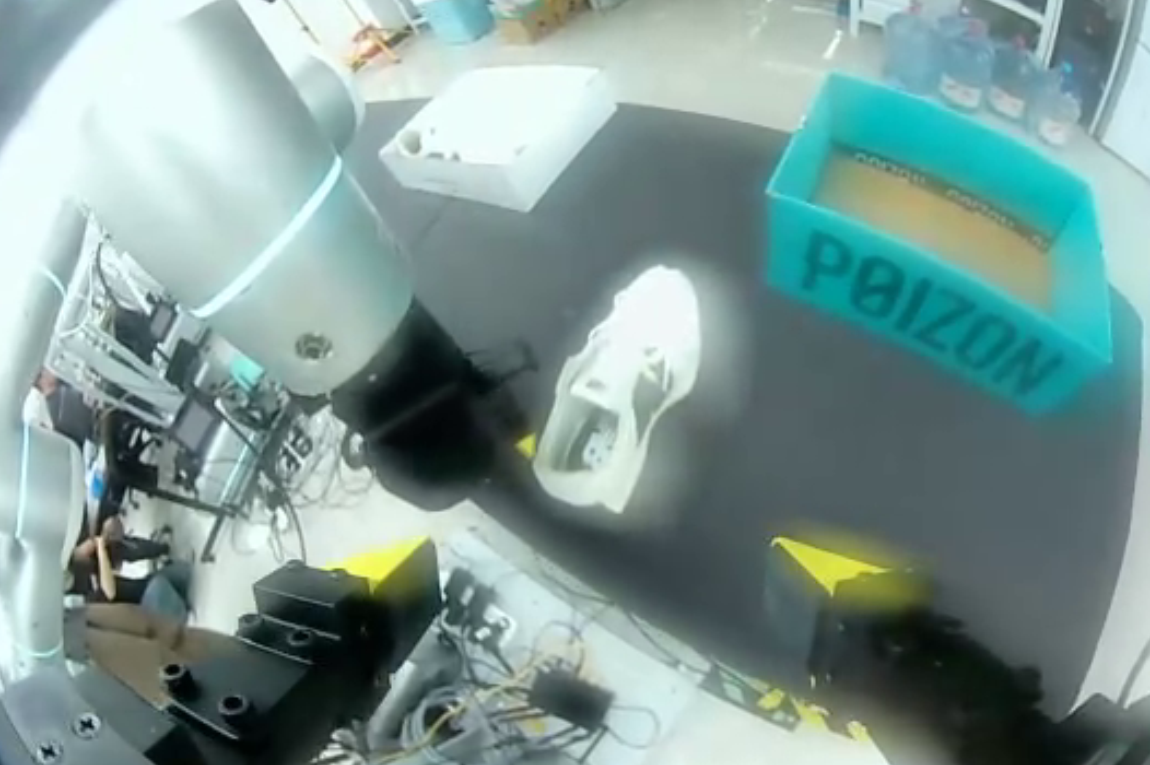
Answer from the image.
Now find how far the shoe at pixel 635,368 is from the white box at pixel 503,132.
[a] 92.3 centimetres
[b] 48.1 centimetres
b
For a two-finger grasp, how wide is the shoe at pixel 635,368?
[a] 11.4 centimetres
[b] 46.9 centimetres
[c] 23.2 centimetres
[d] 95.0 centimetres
a
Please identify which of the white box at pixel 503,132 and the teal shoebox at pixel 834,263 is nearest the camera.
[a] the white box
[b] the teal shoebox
b
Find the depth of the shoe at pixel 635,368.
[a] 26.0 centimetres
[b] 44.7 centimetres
b
